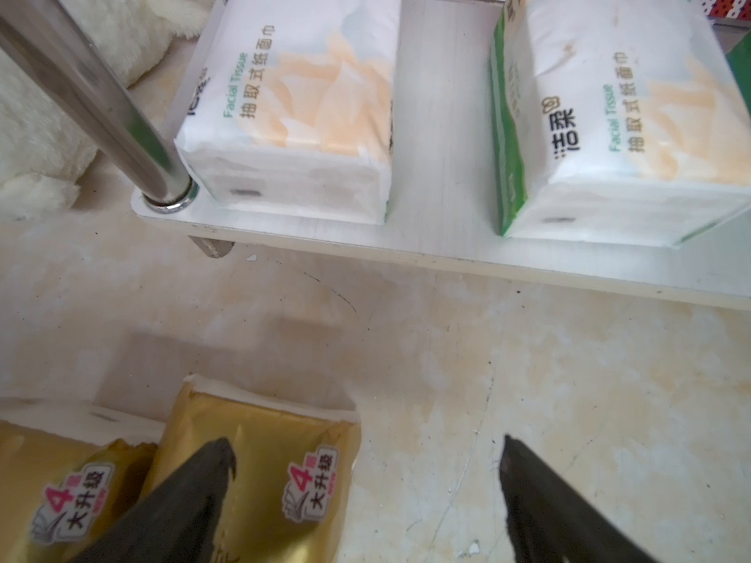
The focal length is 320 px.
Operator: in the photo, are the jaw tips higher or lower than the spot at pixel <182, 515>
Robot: higher
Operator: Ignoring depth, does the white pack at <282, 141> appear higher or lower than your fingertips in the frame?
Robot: higher
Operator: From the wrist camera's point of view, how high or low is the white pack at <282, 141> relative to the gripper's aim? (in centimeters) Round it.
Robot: 8cm up
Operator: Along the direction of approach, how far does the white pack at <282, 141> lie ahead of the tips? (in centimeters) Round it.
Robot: around 7cm
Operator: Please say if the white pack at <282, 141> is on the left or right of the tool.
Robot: left
